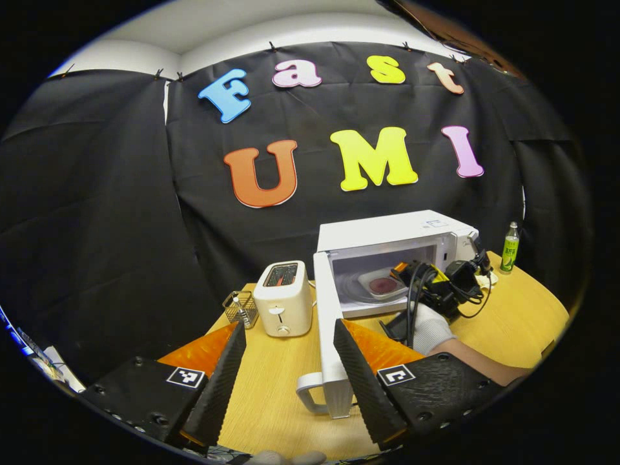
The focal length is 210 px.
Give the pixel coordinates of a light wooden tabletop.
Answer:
(270,393)

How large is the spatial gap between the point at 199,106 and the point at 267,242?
2.608 ft

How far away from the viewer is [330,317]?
0.217 metres

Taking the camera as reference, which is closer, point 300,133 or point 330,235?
point 330,235

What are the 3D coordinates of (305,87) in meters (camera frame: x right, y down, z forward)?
(-0.004, -0.725, 0.696)

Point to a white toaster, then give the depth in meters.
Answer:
[284,299], 0.429 meters

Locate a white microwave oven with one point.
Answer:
(392,249)

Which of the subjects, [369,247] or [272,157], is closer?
[369,247]

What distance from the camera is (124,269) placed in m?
0.492

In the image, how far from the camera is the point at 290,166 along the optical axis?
77.9 centimetres

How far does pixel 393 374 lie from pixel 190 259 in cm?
89.7

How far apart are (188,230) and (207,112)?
0.622 m

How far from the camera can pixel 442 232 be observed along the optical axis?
415 millimetres

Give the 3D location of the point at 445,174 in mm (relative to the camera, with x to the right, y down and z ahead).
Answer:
(612, -296, 748)

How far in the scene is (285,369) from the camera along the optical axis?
355 mm

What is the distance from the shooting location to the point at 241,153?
75.2 cm

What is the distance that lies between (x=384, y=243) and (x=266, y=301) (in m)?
0.297

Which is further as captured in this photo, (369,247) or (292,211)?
(292,211)

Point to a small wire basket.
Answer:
(242, 309)

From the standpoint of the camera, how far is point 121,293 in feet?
1.525

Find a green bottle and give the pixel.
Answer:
(507, 249)

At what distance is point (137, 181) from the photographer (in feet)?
1.791
